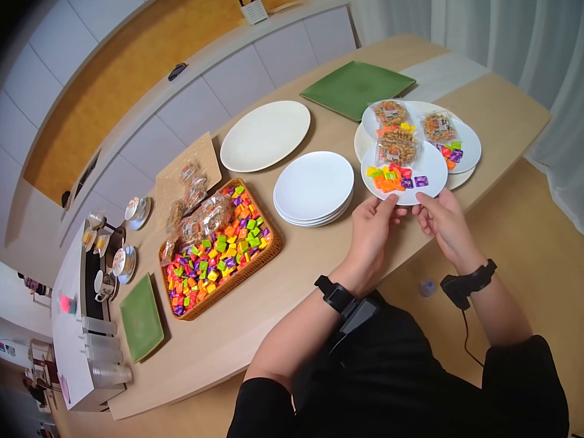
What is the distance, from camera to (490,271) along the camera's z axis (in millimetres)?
280

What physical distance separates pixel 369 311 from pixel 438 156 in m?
0.330

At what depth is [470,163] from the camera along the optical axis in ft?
1.319

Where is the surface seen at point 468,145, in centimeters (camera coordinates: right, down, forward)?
(40.2, -18.0, 41.8)

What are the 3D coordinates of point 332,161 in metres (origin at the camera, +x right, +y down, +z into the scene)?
(0.086, -0.124, 0.495)

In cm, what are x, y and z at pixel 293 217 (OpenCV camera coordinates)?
(0.4, -0.3, 48.2)

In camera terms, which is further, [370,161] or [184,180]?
[184,180]

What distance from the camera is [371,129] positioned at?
0.540 m

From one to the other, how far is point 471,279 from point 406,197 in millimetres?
192

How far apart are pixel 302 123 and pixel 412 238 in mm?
431

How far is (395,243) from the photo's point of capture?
42.5 cm

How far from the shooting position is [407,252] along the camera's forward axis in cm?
42.4

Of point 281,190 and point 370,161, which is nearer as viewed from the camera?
point 370,161

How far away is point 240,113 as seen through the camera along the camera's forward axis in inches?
35.21

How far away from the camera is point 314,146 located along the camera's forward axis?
61.8 cm

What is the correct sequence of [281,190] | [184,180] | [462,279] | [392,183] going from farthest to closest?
[184,180] > [281,190] > [392,183] > [462,279]

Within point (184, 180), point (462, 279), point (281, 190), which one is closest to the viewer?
point (462, 279)

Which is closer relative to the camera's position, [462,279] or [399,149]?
[462,279]

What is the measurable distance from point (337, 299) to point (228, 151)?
0.580 m

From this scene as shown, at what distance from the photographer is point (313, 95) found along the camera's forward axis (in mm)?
725

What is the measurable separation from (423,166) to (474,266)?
0.219m

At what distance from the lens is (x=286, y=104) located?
68.5 cm

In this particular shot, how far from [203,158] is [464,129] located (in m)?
0.813
